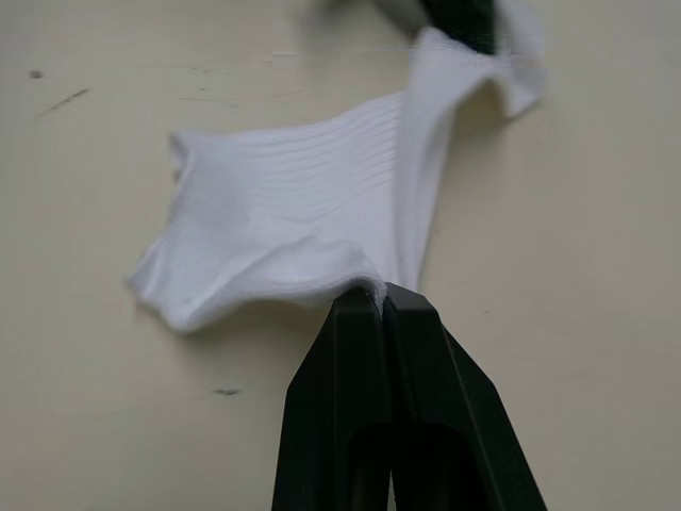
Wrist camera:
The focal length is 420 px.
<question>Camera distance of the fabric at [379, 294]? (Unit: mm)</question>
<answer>89 millimetres</answer>
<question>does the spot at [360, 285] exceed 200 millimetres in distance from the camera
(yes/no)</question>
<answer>no</answer>
